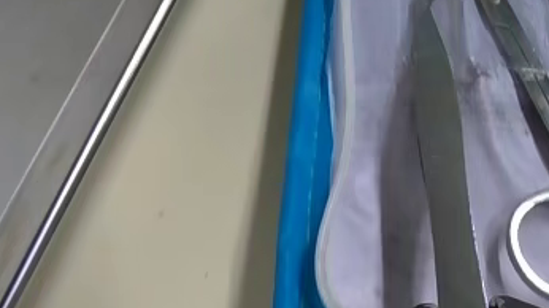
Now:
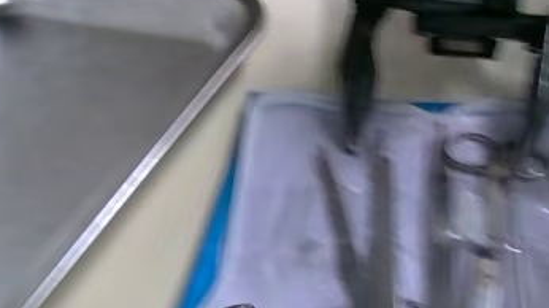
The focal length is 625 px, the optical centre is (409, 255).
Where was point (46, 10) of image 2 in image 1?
out of view
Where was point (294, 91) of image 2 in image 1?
out of view
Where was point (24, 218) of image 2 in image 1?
[9, 70]
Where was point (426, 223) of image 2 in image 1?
out of view
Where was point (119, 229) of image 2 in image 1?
[156, 79]
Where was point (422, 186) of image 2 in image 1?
out of view
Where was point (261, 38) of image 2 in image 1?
out of view
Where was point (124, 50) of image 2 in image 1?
out of view
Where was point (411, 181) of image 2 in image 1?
out of view
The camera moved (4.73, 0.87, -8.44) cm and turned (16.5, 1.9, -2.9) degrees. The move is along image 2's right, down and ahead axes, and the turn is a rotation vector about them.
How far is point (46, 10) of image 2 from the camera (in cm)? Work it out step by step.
Match in image 1: out of view, so can't triangulate
Depth by eye ≈ 36.7 cm
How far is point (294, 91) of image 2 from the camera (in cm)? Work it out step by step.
Match in image 1: out of view, so can't triangulate
Depth by eye ≈ 30.0 cm
